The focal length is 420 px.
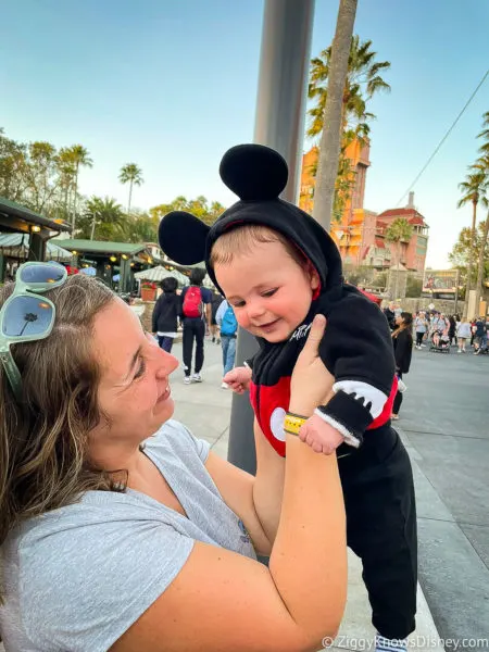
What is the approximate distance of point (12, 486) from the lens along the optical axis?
95cm

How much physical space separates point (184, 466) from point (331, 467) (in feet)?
1.84

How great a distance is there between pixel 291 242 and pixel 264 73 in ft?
4.39

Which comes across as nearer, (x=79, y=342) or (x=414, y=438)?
(x=79, y=342)

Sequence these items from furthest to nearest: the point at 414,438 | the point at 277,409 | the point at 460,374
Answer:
the point at 460,374 > the point at 414,438 > the point at 277,409

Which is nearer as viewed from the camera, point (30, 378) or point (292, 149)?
point (30, 378)

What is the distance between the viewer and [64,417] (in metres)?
0.99

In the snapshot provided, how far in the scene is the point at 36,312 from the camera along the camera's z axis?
1.03m

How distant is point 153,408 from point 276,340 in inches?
19.2

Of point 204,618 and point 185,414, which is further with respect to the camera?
point 185,414

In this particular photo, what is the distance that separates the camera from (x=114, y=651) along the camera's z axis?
85cm

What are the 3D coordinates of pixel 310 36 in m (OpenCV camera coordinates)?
(0.34, -1.51, 2.19)

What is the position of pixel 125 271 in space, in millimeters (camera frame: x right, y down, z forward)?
(-9342, -4308, 32938)

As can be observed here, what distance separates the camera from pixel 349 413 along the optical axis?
42.8 inches

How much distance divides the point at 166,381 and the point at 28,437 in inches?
15.1

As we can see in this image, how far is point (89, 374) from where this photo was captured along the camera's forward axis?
103 centimetres

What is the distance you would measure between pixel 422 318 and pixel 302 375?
2145 cm

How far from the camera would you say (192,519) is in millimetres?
1205

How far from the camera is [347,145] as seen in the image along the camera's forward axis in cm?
1855

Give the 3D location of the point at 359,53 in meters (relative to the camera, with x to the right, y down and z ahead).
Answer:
(4.35, -10.32, 15.91)

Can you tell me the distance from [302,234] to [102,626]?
1.15 metres

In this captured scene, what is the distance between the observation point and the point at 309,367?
1.18 m

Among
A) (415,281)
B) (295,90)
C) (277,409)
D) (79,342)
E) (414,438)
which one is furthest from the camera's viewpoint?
(415,281)
